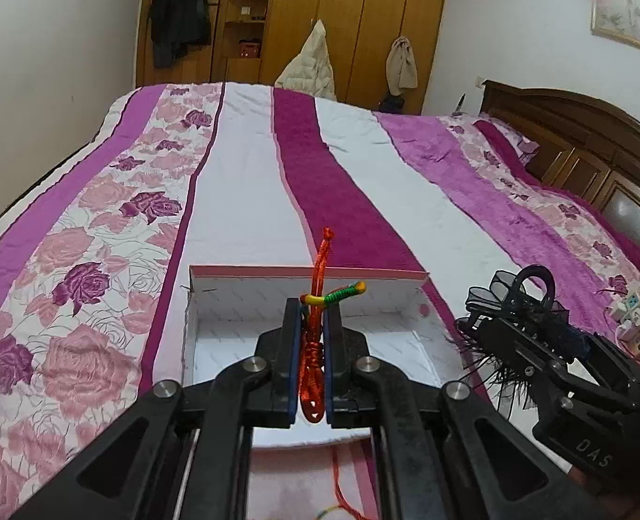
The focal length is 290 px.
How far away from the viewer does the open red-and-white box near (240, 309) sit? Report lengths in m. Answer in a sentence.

The estimated depth of the open red-and-white box near (240, 309) from the camera is 0.316 meters.

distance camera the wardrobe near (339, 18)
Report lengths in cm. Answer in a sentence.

The wardrobe near (339, 18) is at a depth of 179.6 centimeters.

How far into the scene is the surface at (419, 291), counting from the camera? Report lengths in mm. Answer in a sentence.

Relative to the camera, the surface at (419, 291) sits at a depth of 350 millimeters.

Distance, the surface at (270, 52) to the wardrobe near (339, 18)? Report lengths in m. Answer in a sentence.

The actual distance between the surface at (270, 52) and the wardrobe near (339, 18) is close to 0.673 meters.

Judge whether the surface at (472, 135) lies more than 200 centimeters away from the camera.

No.

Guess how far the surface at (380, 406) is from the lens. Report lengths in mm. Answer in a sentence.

In this image, the depth of the surface at (380, 406) is roughly 66 millimeters.

